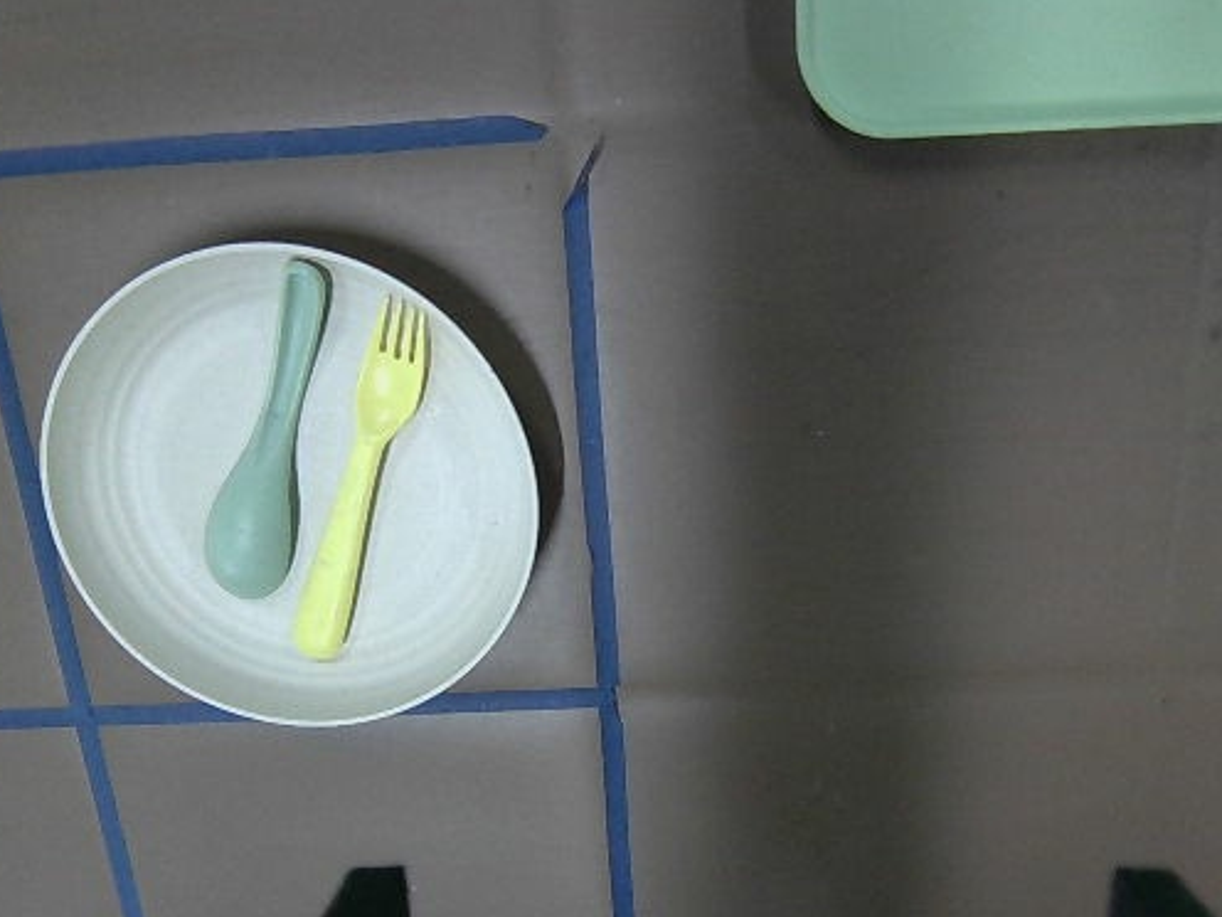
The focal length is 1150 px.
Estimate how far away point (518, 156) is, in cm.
43.8
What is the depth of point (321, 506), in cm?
49.1
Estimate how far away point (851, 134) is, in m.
0.430
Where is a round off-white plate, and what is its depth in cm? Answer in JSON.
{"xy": [158, 388], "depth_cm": 47.1}
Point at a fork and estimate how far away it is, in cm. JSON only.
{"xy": [395, 366], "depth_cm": 45.7}
